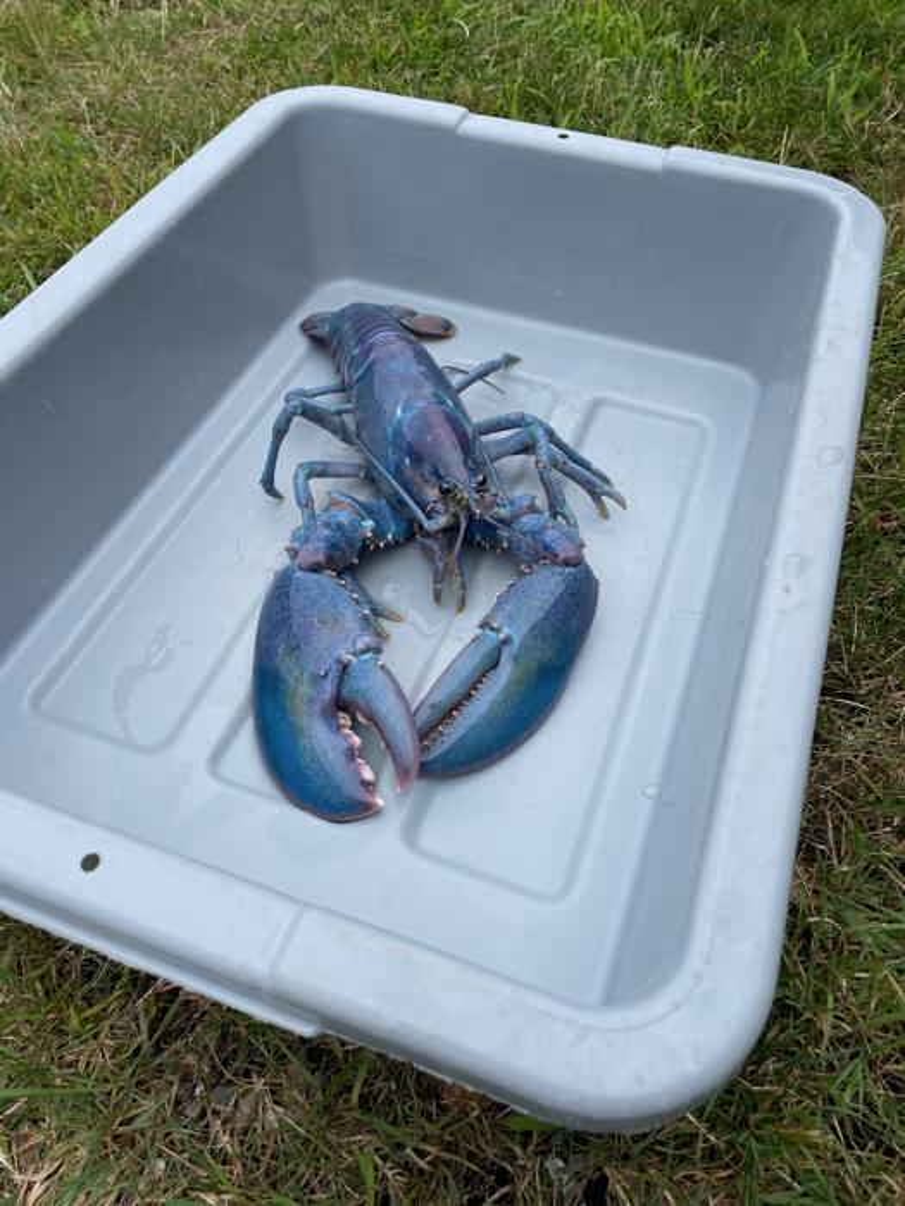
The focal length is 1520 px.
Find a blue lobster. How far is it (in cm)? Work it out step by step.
Position in the image: (440, 521)
Endpoints: (373, 810), (445, 319)
Apparent size = √((445 − 373)² + (810 − 319)²) = 496 px
Physical size ≈ 30.0 cm
Distance from the camera = focal length × physical size ÷ apparent size = 1520 × 30.0 ÷ 496 = 91.9 cm
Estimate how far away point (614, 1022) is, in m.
0.649
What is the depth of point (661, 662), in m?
0.948
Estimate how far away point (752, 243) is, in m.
1.044
